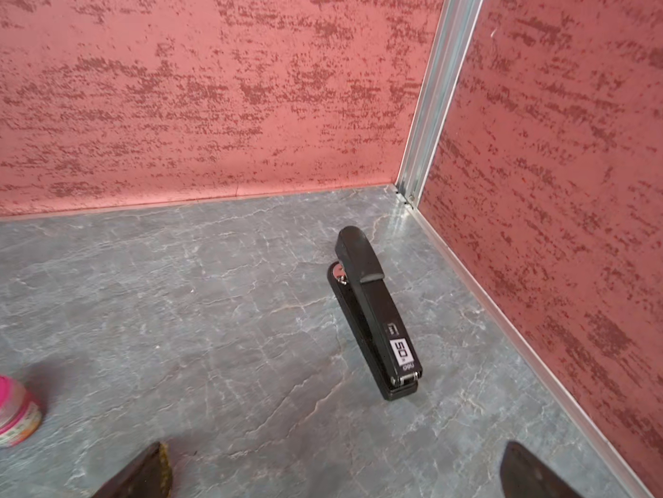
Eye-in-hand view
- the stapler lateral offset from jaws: Right 0.030 meters
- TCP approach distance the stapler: 0.165 meters
